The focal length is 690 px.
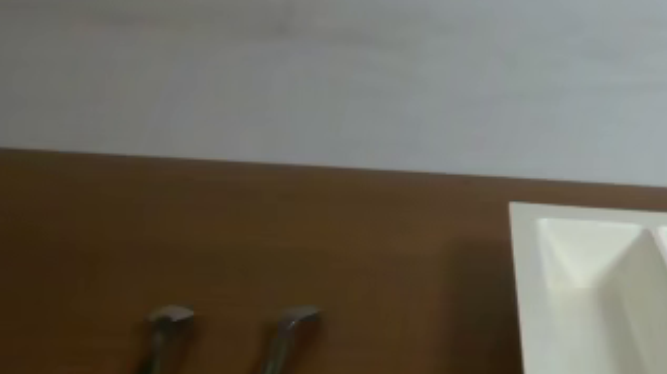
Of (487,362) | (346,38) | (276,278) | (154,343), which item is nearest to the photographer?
(487,362)

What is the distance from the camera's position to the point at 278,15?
0.600 meters

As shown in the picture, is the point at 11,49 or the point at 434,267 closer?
the point at 434,267

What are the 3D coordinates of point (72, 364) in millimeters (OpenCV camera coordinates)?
(-141, 99, 398)

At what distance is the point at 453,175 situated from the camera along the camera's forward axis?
24.44 inches

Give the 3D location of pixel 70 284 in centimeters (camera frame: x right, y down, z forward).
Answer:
(-16.6, 6.5, 47.3)

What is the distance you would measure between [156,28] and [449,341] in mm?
379

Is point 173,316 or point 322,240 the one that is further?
point 322,240

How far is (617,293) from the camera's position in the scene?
1.407ft

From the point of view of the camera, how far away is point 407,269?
47.3 cm

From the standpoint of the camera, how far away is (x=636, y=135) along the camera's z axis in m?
0.579

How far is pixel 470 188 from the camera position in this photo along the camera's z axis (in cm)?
59.6

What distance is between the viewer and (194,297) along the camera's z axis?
1.489 ft

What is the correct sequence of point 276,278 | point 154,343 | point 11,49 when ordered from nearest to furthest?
1. point 154,343
2. point 276,278
3. point 11,49

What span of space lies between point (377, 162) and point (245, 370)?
0.956 ft

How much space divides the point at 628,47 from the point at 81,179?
474 millimetres

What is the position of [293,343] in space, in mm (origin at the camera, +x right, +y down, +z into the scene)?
(-23, 92, 404)

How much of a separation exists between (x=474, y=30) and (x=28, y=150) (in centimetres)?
41.8

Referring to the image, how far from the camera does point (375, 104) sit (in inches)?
24.14

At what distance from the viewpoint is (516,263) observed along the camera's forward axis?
15.06 inches

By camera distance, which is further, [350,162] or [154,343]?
[350,162]

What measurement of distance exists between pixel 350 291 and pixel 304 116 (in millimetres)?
220

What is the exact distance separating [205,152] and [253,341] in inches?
11.14
